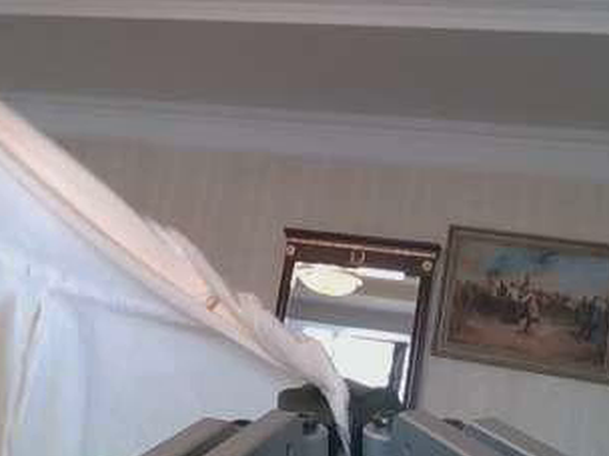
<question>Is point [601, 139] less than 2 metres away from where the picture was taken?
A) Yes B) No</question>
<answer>B) No</answer>
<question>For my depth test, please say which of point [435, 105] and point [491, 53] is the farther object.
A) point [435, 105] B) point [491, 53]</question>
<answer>A) point [435, 105]</answer>
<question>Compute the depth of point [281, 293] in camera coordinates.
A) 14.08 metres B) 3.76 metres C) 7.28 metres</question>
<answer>B) 3.76 metres</answer>
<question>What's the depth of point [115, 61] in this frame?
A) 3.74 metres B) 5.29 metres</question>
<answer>A) 3.74 metres</answer>
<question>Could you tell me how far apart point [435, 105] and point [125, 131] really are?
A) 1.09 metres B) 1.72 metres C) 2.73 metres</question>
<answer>B) 1.72 metres</answer>
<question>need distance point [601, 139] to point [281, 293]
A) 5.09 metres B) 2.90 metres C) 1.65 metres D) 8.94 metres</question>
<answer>C) 1.65 metres</answer>
